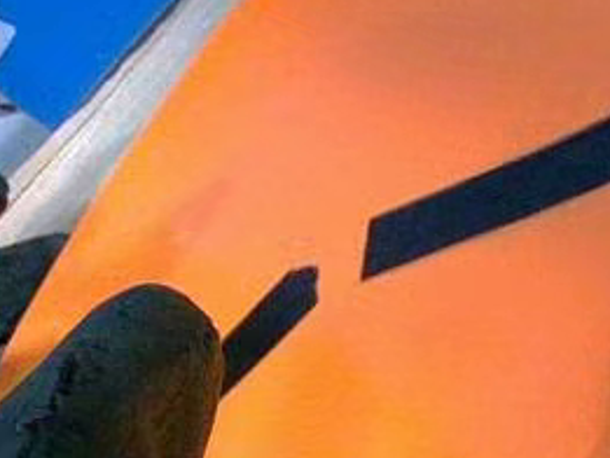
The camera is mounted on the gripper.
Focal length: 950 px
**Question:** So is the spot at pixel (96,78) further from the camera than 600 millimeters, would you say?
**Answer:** No

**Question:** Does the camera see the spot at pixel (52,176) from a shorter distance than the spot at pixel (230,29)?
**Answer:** No

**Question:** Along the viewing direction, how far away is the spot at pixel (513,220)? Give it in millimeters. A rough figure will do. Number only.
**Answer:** 172

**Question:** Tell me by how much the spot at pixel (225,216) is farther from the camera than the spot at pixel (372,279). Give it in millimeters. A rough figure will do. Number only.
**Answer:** 66

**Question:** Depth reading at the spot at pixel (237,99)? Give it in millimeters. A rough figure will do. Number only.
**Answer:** 285

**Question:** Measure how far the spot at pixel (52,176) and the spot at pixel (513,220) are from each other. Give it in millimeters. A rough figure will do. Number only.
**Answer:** 259

